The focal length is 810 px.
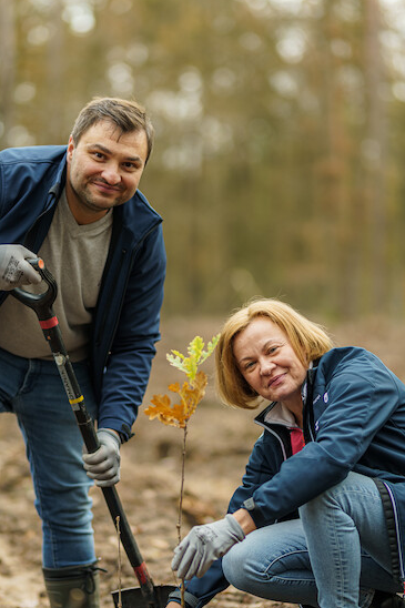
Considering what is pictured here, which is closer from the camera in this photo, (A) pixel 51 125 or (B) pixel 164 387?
(B) pixel 164 387

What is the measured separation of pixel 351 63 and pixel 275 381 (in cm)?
1837

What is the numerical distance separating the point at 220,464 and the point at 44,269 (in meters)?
4.58

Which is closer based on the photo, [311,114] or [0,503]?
[0,503]

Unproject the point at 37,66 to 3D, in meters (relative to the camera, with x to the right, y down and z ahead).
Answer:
(-3.76, -5.41, 18.66)

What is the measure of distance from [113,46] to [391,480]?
1870 centimetres

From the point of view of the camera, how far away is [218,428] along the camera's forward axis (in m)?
8.46

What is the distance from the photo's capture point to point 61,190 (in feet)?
10.1

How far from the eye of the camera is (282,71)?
22.9 metres

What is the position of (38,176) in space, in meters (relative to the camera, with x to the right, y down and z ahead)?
(-0.61, -0.47, 3.04)

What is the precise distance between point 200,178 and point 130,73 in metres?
5.51

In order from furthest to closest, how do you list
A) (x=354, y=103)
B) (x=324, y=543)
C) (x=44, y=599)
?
1. (x=354, y=103)
2. (x=44, y=599)
3. (x=324, y=543)

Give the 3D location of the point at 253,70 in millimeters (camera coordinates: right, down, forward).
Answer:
(1416, -6481, 22838)

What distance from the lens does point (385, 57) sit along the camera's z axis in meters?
20.1

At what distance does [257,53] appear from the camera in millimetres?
22490

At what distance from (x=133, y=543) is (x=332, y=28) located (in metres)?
16.8

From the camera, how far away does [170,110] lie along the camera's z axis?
22.9 metres

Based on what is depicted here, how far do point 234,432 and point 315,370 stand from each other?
5539 mm

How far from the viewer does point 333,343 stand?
10.6ft

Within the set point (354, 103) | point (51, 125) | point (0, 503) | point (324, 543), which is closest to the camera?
point (324, 543)

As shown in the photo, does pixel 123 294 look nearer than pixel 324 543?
No

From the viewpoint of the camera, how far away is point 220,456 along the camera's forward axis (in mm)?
7356

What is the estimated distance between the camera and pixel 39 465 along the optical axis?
3352mm
